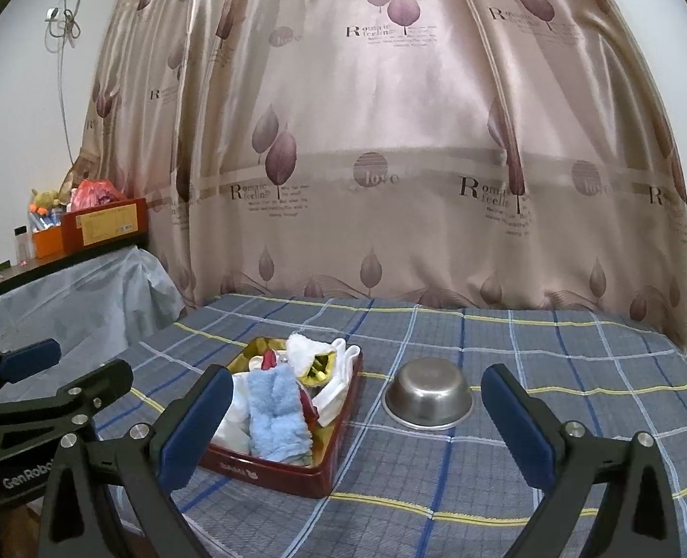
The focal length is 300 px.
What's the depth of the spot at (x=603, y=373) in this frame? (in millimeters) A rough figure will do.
~333 mm

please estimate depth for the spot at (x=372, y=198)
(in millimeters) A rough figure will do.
~626 mm

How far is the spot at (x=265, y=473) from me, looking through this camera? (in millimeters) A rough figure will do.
~228 mm

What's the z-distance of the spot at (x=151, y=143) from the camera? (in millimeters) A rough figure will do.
~828 mm

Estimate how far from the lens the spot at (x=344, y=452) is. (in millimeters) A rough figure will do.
~288 mm

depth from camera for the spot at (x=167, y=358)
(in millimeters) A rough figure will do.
~475 mm

